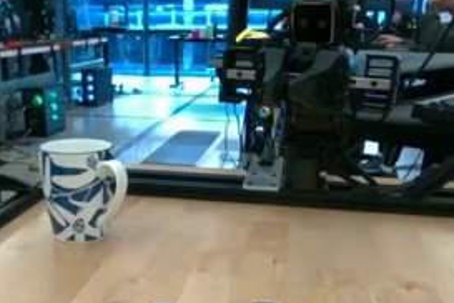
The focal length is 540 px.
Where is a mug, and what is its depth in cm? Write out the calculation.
Position in the image: (83, 177)
Endpoints: (44, 193), (127, 186)
Size in the image = sqrt((127 - 44)**2 + (193 - 186)**2) = 83 px
Real size ~ 9.4 cm
Depth = focal length * real size / size in the image = 540 * 9.4 / 83 = 61.2 cm
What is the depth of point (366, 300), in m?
0.493
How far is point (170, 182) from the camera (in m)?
0.818
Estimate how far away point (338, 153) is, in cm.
74.1
